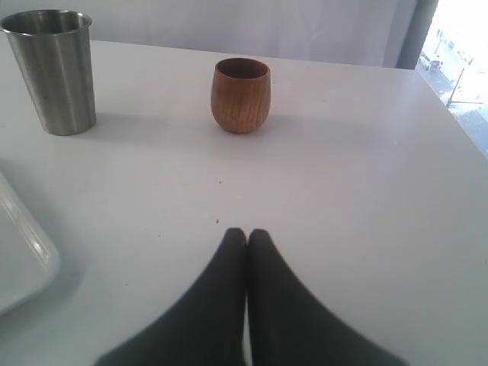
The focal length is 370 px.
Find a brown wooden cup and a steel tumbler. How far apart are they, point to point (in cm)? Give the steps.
Brown wooden cup: at (240, 94), depth ≈ 43.5 cm
Steel tumbler: at (52, 70), depth ≈ 40.1 cm
Gap in the image plane ≈ 20.0 cm
Depth gap = 43.5 - 40.1 = 3.4 cm
Distance = √(gap in the image plane² + depth gap²) = √(20.0² + 3.4²) = 20.3 cm
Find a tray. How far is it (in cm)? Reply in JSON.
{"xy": [19, 255], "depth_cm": 30.8}
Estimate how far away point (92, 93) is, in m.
0.463
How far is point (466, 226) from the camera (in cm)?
37.5
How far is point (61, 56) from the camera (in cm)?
39.4
